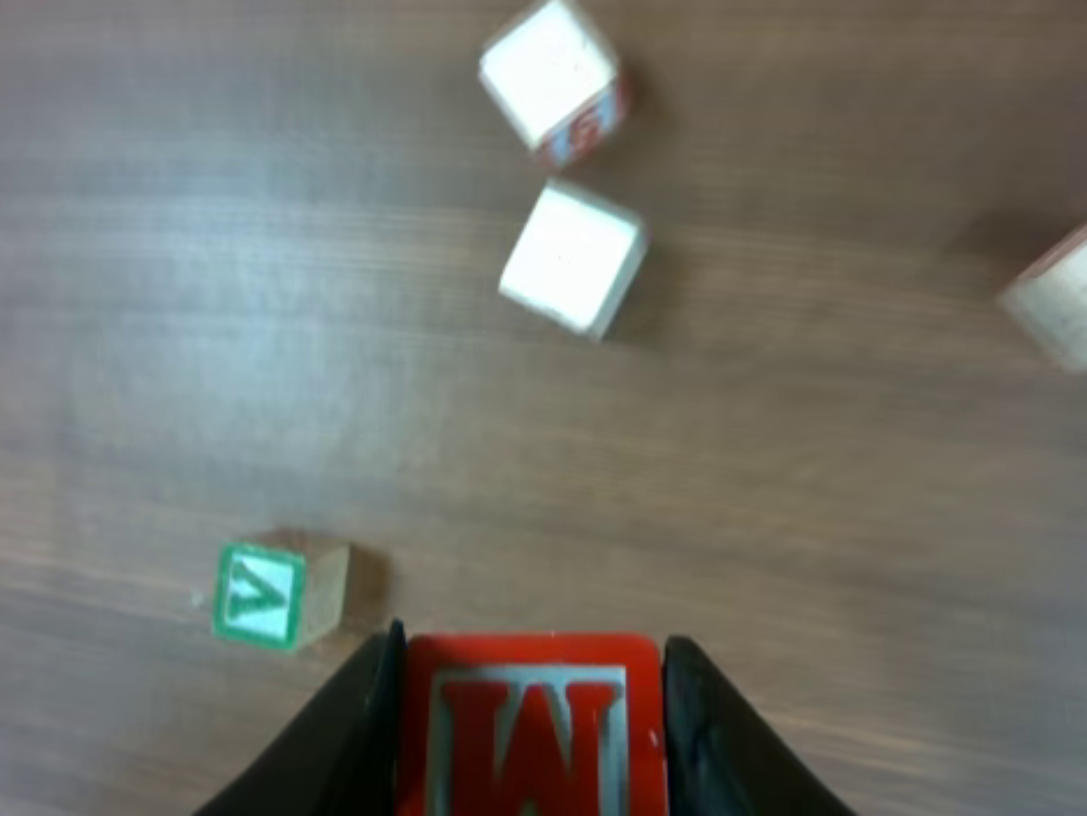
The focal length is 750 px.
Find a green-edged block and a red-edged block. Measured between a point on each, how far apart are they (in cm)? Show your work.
Green-edged block: at (260, 573), depth ≈ 22.8 cm
Red-edged block: at (534, 726), depth ≈ 8.3 cm
Difference across the image ≈ 8.5 cm
Depth difference = 22.8 - 8.3 = 14.5 cm
Straight-line distance = √(difference across the image² + depth difference²) = √(8.5² + 14.5²) = 16.8 cm
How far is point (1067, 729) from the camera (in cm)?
20.7
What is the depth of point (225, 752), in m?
0.262
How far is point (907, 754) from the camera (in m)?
0.216
